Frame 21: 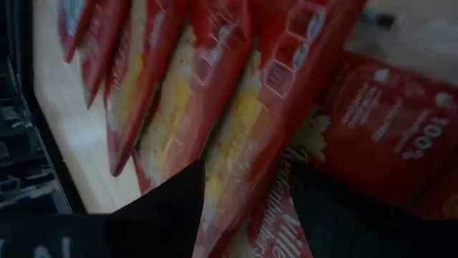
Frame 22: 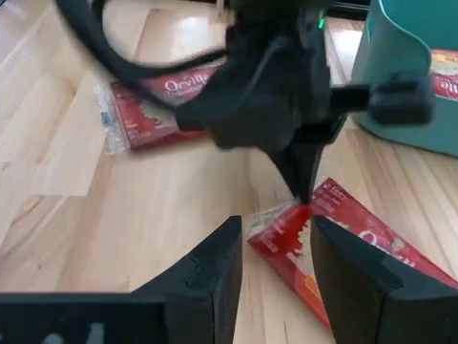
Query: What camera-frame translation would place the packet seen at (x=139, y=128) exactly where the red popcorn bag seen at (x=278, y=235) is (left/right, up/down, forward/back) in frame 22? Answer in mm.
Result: right 128, down 91 and back 50
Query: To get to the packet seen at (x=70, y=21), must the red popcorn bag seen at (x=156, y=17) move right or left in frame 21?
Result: left
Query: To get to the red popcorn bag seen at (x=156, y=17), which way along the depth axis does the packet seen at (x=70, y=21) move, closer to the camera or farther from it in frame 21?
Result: closer
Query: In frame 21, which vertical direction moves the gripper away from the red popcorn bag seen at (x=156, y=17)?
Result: down
